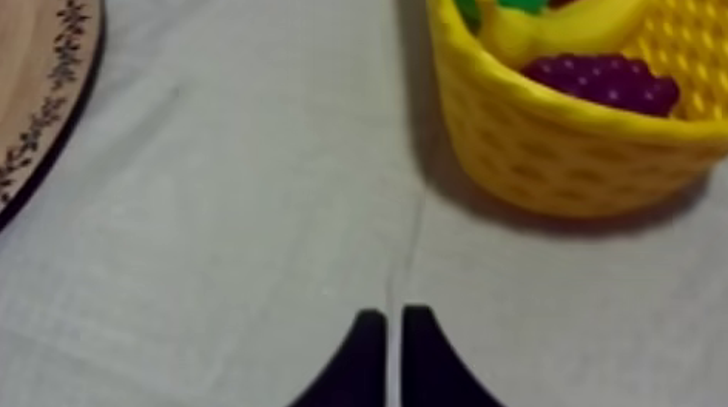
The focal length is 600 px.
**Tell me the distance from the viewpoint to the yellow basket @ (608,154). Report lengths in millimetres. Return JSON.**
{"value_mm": 223}

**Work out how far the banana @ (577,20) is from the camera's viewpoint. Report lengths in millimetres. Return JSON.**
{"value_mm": 318}

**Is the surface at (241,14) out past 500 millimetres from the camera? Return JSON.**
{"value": false}

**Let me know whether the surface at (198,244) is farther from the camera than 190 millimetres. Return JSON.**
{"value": true}

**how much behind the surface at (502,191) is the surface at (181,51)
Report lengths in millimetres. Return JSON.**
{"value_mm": 52}

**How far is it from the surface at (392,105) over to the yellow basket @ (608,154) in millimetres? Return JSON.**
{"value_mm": 133}

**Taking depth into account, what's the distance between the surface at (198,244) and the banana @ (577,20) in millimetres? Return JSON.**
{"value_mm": 240}

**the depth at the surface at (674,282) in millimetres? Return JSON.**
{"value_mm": 282}

